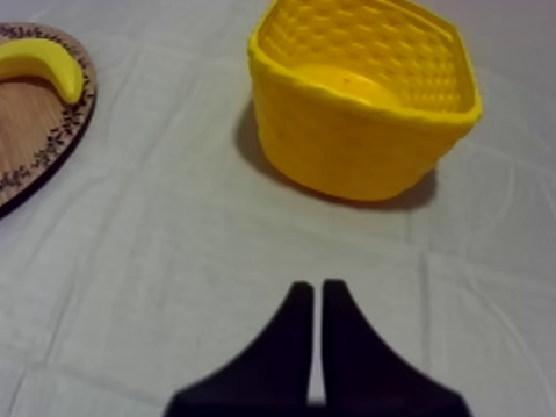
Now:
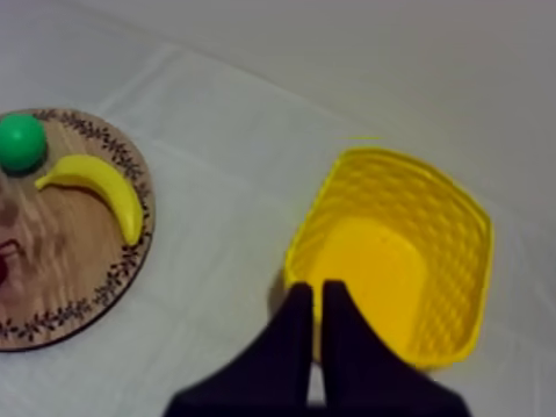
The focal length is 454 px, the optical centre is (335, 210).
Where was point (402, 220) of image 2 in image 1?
[361, 58]
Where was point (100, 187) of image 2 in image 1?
[34, 60]
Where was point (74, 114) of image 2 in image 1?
[3, 25]
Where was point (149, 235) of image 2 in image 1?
[91, 97]
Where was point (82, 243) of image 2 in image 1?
[18, 121]
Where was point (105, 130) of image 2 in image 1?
[36, 30]
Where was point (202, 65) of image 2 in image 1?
out of view
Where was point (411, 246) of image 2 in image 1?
[377, 85]
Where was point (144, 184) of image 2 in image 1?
[82, 58]
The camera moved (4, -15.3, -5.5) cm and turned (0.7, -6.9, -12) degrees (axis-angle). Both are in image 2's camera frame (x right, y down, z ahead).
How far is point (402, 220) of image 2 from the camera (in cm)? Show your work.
In image 1: (361, 58)
Lens distortion: too large to triangulate
Estimated depth ≈ 51.4 cm
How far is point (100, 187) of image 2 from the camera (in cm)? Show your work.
In image 1: (34, 60)
Lens distortion: too large to triangulate
Estimated depth ≈ 40.2 cm
